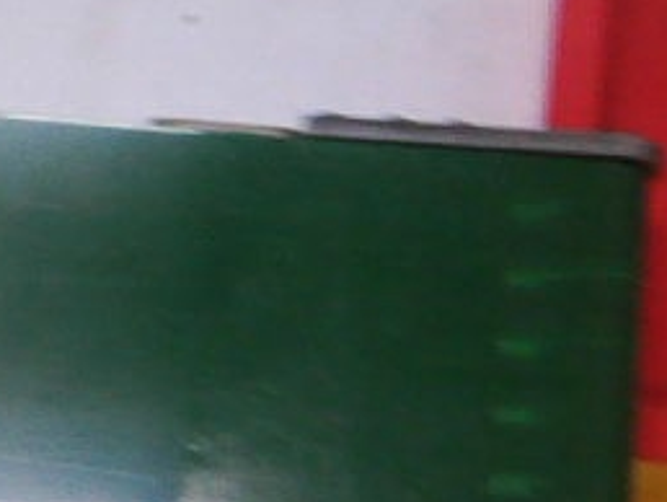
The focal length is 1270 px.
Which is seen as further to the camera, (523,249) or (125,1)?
(125,1)

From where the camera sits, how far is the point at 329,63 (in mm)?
358

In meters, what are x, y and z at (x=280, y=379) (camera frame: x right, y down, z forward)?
(-0.011, 0.027, 0.262)

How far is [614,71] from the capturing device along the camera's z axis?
36.0 centimetres

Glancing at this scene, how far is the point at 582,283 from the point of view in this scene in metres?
0.273

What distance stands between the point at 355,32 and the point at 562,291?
12.1 centimetres

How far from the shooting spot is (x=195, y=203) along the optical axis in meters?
0.270

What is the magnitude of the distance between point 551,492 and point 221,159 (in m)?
0.098

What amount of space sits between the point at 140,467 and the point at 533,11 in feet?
0.603

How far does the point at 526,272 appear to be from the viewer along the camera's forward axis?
0.892ft

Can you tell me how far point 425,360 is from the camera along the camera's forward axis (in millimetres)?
266

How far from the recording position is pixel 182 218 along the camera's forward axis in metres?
0.269

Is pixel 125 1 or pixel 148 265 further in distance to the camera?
pixel 125 1

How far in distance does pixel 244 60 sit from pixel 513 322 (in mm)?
127

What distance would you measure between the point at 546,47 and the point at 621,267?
0.354ft

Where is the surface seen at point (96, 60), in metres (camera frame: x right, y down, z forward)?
(-0.065, -0.052, 0.353)

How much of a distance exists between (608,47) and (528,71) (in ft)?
0.102

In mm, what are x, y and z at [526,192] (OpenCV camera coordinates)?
(41, -12, 276)

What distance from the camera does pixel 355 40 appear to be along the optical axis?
0.361 m

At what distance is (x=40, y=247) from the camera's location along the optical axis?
0.265 metres
